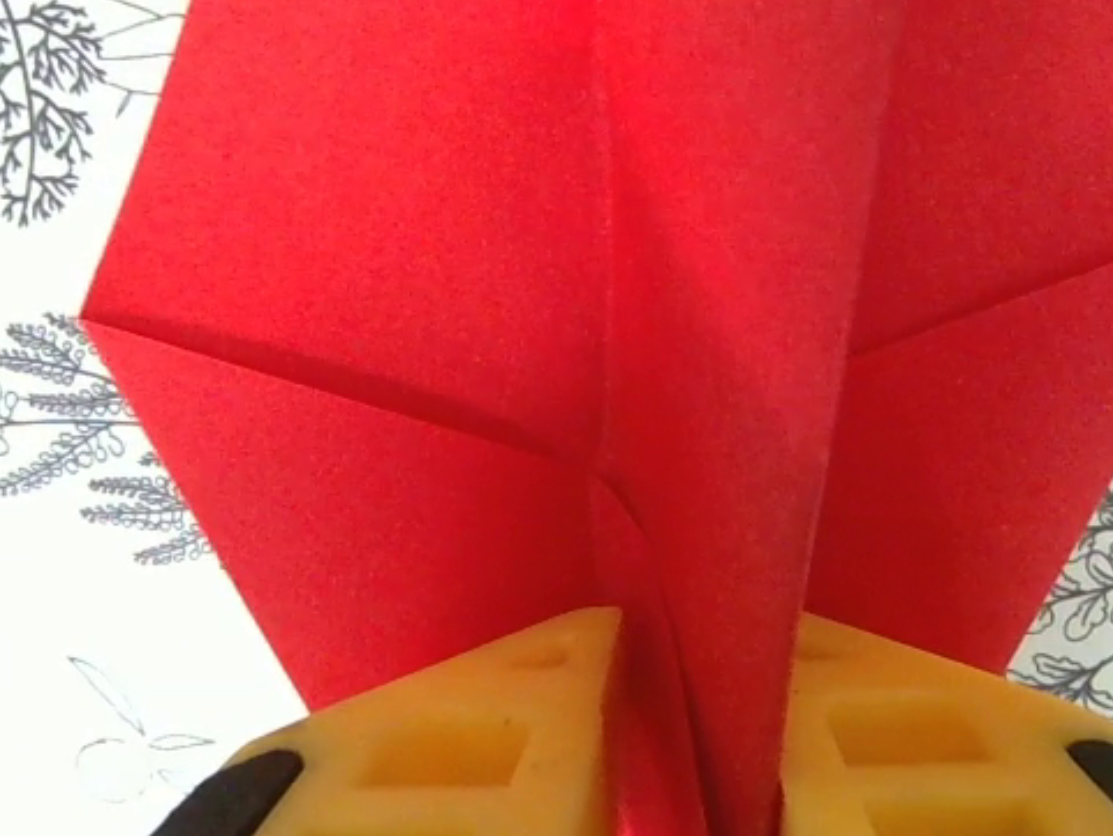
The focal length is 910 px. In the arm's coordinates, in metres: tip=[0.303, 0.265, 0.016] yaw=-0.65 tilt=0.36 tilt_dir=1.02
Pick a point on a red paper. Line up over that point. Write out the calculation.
Red paper: pixel (598, 110)
Spot straight below the gripper: (680, 644)
Gap right in the picture ≈ -0.008 m
Gap up in the picture ≈ 0.055 m
Picture right, in the arm's axes = (cos(yaw), sin(yaw)) = (cos(-0.65), sin(-0.65)) = (0.796, -0.605)
Picture up, in the arm's axes = (-sin(yaw), cos(yaw)) = (0.605, 0.796)
Move = gap right * picture right + gap up * picture up = -0.008 * (0.796, -0.605) + 0.055 * (0.605, 0.796) = (0.027, 0.049) m
Goal = tip + move = (0.303, 0.265) + (0.027, 0.049) = (0.330, 0.314) m
Length of the move = sqrt(0.027^2 + 0.049^2) = 0.056 m
Lined up already (within 0.02 m)? 0.056 >= 0.02, so no
